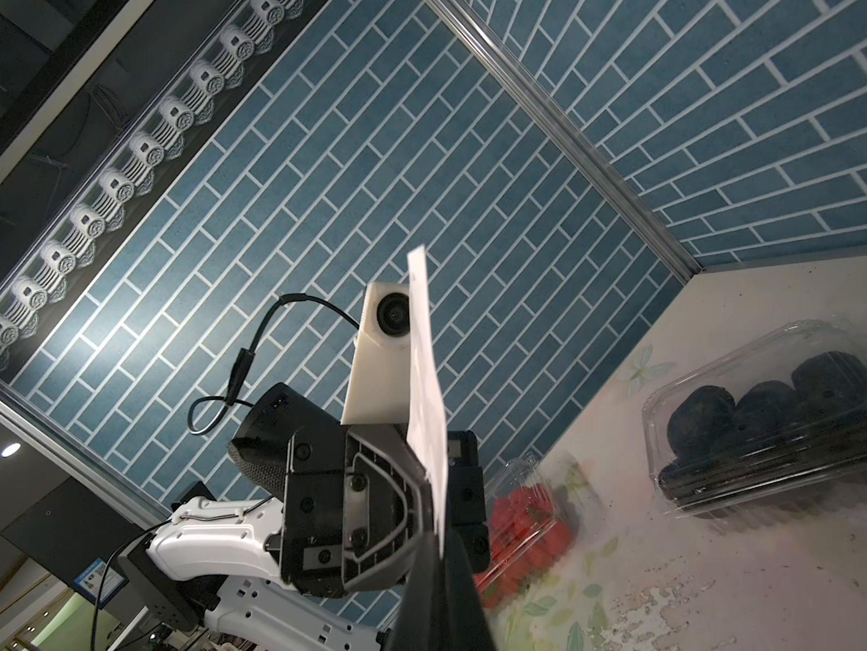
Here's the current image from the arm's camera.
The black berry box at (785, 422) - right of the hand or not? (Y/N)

Y

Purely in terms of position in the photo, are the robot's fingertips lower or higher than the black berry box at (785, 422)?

lower

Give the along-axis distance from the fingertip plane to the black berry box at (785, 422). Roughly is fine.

about 0.20 meters

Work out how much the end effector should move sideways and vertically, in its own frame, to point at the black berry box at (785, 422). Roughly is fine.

0.31 meters right, then 0.12 meters down

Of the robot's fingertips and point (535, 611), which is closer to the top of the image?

the robot's fingertips

